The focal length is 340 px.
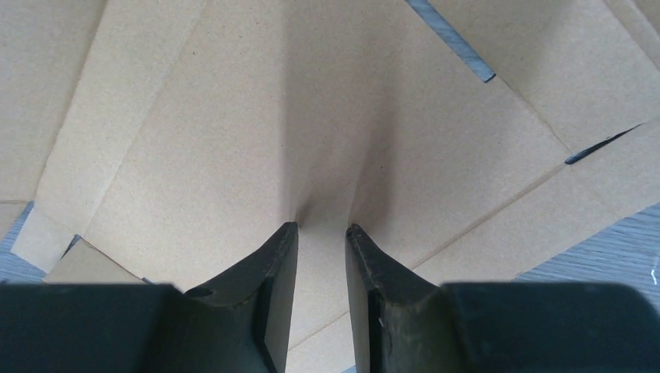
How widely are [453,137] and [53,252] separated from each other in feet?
0.732

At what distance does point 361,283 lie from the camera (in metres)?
0.085

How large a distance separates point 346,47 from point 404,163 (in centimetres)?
4.7

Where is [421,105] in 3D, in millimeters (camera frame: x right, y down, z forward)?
(34, -30, 118)

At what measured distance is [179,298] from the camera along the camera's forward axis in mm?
38

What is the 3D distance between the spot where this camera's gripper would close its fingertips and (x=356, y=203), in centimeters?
2.2

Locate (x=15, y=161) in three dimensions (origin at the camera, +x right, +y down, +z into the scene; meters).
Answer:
(-0.146, -0.014, 0.156)

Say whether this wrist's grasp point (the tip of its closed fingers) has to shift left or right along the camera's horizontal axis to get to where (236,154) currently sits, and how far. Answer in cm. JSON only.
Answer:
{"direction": "left", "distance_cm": 3.5}

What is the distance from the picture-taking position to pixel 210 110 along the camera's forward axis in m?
0.134

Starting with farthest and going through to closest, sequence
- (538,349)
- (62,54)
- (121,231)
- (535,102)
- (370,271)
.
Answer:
(121,231), (62,54), (535,102), (370,271), (538,349)

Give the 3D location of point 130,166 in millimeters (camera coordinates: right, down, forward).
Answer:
(-90, -11, 154)

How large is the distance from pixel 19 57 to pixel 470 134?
174 millimetres

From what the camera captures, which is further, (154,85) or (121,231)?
(121,231)

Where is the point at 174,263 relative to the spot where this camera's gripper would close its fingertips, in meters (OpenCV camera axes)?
(-0.077, 0.021, 0.029)

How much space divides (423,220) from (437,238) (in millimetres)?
11

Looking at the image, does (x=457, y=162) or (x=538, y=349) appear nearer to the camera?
(x=538, y=349)

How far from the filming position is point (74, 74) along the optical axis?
0.447 ft

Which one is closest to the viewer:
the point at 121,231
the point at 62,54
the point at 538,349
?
the point at 538,349

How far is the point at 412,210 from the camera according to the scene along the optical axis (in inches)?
5.40

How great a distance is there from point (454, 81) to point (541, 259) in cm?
8.2

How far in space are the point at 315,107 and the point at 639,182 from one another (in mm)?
116

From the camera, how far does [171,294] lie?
1.42 inches

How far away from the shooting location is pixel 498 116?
115mm

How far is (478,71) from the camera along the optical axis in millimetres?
110

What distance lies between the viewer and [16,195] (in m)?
0.169

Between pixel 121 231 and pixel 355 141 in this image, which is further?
pixel 121 231

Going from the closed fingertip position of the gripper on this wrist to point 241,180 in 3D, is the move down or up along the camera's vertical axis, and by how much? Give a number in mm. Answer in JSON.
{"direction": "up", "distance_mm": 22}
